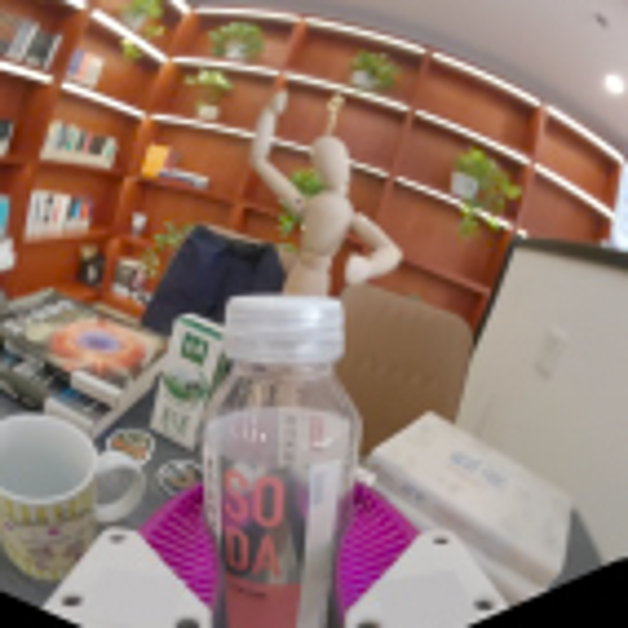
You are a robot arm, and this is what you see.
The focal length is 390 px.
### what depth is the pale patterned ceramic mug at (x=42, y=506) at
about 14.2 cm

### Tell me the distance between the camera and the green-and-white carton at (x=187, y=378).
about 35.1 cm

### depth from camera for the spot at pixel (x=263, y=218)
about 233.7 cm

### The spot at pixel (x=183, y=360) — depth?
about 34.9 cm

### Work out which of the spot at pixel (x=28, y=170) and the spot at pixel (x=95, y=333) is closer to the camera.
the spot at pixel (x=95, y=333)

### What is the true 3D distance from the green-and-white carton at (x=187, y=378) to the spot at pixel (x=95, y=333)?
about 17.2 cm

### which is nearer, the spot at pixel (x=95, y=37) or the spot at pixel (x=81, y=466)
the spot at pixel (x=81, y=466)

